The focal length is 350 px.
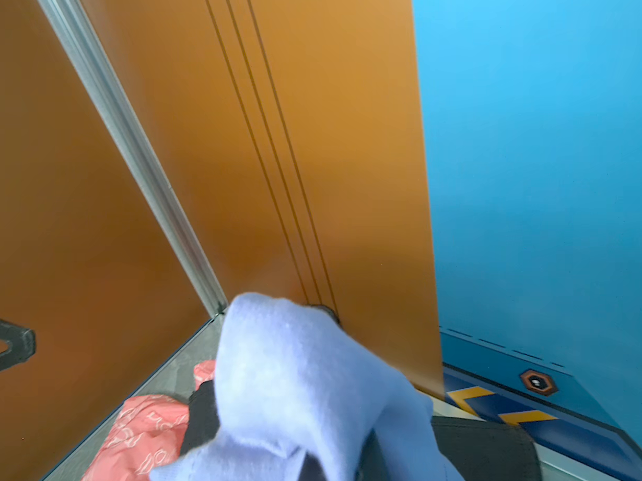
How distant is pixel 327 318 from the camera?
87 mm

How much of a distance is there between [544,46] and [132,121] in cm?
71.4

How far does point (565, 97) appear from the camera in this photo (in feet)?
0.90

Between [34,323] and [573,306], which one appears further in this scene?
[34,323]

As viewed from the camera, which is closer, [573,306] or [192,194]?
[573,306]

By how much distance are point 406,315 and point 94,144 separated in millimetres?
642

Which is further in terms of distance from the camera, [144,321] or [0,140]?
[144,321]

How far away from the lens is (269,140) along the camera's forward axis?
52.0 cm

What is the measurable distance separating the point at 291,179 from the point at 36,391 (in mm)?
619

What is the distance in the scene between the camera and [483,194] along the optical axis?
1.196 feet

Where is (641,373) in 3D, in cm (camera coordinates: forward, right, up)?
(36.4, 35.1, -13.7)

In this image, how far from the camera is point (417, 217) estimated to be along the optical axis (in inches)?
17.14

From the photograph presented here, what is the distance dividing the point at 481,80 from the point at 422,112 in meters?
0.07

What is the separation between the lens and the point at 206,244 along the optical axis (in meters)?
0.85

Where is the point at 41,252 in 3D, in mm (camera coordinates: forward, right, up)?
(660, -493, -19)

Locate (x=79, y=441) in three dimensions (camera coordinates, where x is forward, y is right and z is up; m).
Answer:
(0.777, -0.498, -0.392)

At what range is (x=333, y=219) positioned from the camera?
20.96 inches

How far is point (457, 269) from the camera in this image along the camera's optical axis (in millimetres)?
441

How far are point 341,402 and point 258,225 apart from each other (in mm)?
612

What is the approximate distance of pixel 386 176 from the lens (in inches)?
16.89

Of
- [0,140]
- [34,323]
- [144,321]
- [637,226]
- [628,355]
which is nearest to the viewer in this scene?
[637,226]

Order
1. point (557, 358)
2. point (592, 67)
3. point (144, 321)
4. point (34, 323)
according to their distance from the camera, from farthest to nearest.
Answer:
point (144, 321) > point (34, 323) > point (557, 358) > point (592, 67)

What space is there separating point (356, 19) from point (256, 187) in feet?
1.04
